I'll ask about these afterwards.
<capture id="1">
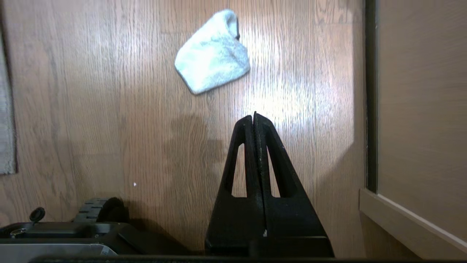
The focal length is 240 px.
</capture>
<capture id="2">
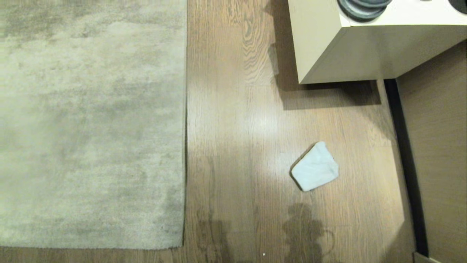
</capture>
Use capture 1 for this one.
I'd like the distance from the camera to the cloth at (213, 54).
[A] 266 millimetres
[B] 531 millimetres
[B] 531 millimetres
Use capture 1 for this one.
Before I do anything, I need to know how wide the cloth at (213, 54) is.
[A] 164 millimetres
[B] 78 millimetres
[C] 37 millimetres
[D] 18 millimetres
[A] 164 millimetres
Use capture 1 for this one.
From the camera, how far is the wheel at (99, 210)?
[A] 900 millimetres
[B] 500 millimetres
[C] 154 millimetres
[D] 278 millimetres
[B] 500 millimetres
